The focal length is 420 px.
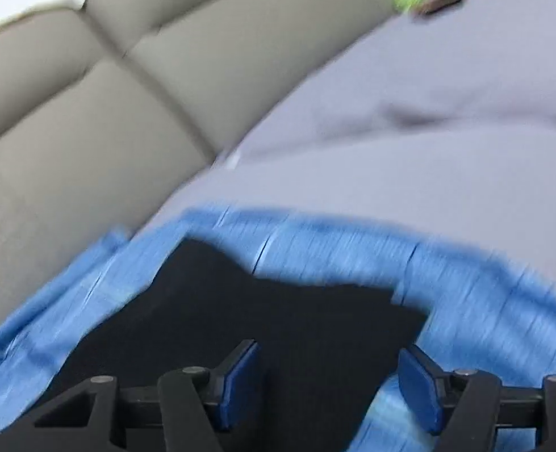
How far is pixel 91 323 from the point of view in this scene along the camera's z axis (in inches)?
12.63

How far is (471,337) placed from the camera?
153 millimetres

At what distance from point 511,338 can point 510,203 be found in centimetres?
12.4

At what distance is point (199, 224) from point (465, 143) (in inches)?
9.50

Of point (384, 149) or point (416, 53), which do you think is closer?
point (384, 149)

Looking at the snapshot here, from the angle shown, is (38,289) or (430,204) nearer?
(430,204)

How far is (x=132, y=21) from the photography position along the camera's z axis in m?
0.651

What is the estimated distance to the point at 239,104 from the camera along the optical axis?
702 mm

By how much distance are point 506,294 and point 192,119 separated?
58.2cm

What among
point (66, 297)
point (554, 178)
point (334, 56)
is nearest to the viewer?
point (554, 178)

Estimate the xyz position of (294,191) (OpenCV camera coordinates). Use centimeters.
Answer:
(1.5, -3.3, 40.3)

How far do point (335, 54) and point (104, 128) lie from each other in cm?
50.5

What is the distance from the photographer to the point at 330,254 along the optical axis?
0.238 metres

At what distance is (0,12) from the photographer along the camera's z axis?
52.8 centimetres

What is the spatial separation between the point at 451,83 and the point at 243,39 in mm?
440

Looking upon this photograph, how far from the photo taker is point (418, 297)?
0.183 metres

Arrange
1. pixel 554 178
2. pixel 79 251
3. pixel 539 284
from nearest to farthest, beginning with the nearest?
pixel 539 284, pixel 554 178, pixel 79 251

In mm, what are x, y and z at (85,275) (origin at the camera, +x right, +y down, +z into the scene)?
(-227, 54, 461)

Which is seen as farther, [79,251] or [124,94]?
[124,94]

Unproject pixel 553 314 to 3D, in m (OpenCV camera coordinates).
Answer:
(0.113, 0.036, 0.146)

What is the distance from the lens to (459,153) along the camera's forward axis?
0.314m

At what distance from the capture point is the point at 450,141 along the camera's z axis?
337mm

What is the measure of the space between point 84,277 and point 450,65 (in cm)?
50.1
